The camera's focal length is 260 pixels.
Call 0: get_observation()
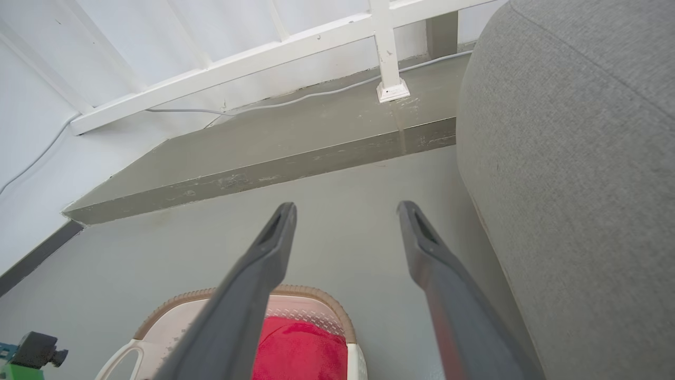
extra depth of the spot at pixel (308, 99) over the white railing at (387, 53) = 19 centimetres
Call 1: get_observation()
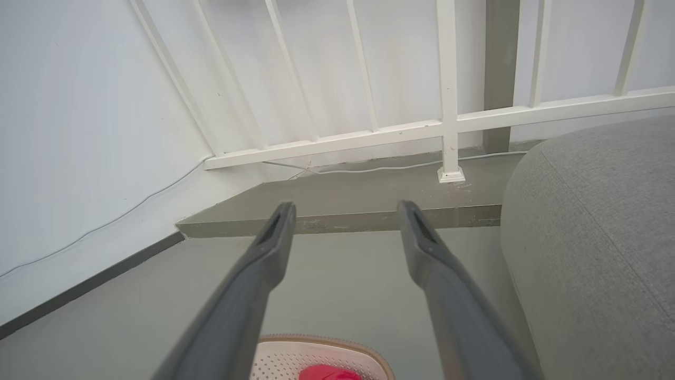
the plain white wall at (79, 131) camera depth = 75 centimetres
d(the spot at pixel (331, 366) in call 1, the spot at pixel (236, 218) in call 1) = 63 centimetres
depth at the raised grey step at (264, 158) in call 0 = 61 centimetres
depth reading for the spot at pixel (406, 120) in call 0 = 55 centimetres
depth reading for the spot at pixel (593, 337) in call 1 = 22 centimetres
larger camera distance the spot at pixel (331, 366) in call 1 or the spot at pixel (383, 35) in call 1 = the spot at pixel (383, 35) in call 1
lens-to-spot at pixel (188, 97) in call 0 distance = 80 centimetres
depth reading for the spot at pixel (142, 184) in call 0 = 71 centimetres
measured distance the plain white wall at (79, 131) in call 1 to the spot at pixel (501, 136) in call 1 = 132 centimetres
